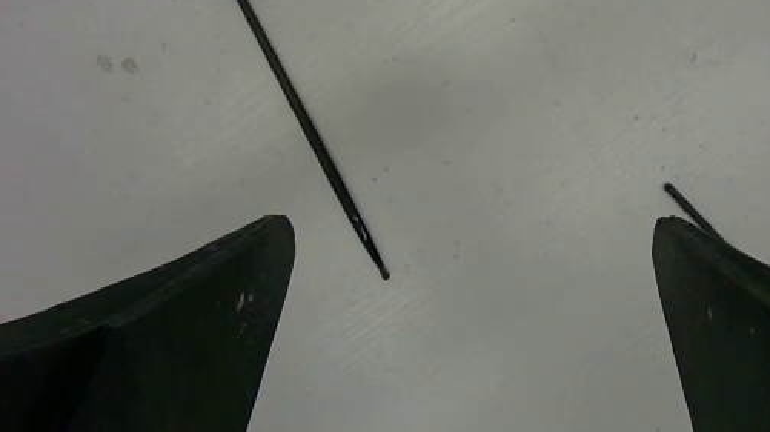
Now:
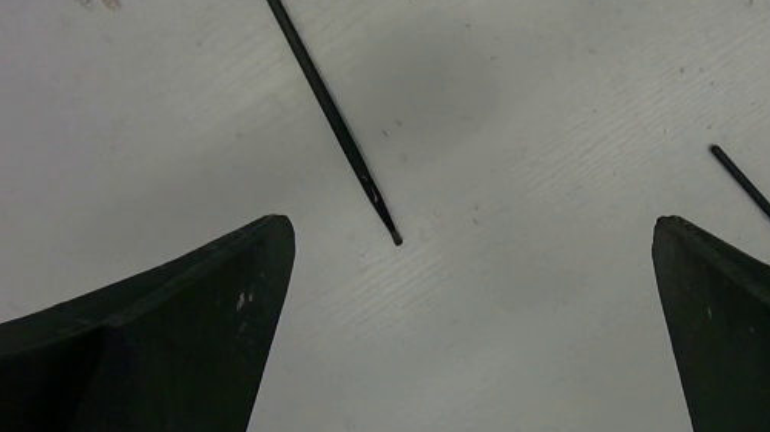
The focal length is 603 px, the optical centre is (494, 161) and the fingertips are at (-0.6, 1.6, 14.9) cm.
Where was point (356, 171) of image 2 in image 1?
[347, 212]
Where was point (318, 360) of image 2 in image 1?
[311, 389]
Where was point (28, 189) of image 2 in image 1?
[46, 234]
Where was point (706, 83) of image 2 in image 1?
[658, 129]
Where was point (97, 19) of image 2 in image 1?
[117, 80]
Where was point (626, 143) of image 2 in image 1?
[589, 183]
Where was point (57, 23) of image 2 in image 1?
[80, 85]
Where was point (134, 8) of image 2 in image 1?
[150, 71]
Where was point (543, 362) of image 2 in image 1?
[521, 387]
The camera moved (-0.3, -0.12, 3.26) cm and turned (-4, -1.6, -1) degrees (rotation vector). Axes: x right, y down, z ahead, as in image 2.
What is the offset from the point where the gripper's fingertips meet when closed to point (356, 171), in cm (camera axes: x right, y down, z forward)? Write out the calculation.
In image 1: (347, 212)
Lens distortion: small
Corrected for the turn = (347, 212) rotated by (4, 1.6, 1) degrees = (365, 167)
Shift in x = 365 - 356 = 9 px, too small to triangulate
Depth ≈ 27.0 cm
Right of the camera = (x - centre x) × depth / focal length = (356 - 494) × 27.0 / 603 = -6.2 cm
Down from the camera = (y - centre y) × depth / focal length = (171 - 161) × 27.0 / 603 = 0.4 cm
From the fingertips = (right, down, depth) - fingertips = (-6.2, 0.4, 27.0) - (-0.6, 1.6, 14.9) = (-5.6, -1.2, 12.1) cm
Between the fingers? no
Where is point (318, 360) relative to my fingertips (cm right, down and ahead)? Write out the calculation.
In image 1: (311, 389)
Lens distortion: small
Corrected for the turn = (311, 389) rotated by (4, 1.6, 1) degrees = (330, 337)
Shift in y = 337 - 360 = -23 px
Pixels from centre = 337 - 161 = 176 px
Depth = (focal length × move down - pixels from centre × move ahead) / shift = (603 × (-0.12) - 176 × 3.26) / (-23) = (-72.36 - 573.76) / (-23) = -646.12 / (-23) = 28.1 cm
Right of the camera = (x - centre x) × depth / focal length = (318 - 494) × 28.1 / 603 = -8.2 cm
Down from the camera = (y - centre y) × depth / focal length = (360 - 161) × 28.1 / 603 = 9.3 cm
From the fingertips = (right, down, depth) - fingertips = (-8.2, 9.3, 28.1) - (-0.6, 1.6, 14.9) = (-7.6, 7.7, 13.2) cm
Between the fingers? no
